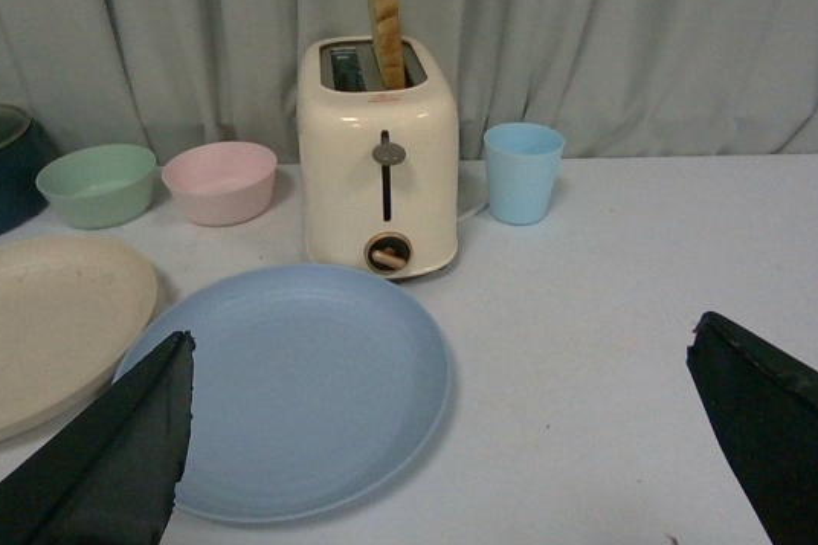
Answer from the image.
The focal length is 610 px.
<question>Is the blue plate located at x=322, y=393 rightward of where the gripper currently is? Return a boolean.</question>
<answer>False</answer>
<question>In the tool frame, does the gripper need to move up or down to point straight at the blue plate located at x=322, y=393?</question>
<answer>It's down in the gripper's frame.</answer>
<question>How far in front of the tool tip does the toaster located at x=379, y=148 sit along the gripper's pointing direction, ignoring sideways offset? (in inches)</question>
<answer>Looks like 13 in.</answer>
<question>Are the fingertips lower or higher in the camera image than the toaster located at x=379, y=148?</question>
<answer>In the camera image, the fingertips appear lower than the toaster located at x=379, y=148.</answer>
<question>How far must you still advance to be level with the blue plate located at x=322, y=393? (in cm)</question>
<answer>22 cm forward.</answer>
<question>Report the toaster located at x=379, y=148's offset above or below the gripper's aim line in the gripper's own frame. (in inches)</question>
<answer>Go 5 in down.</answer>
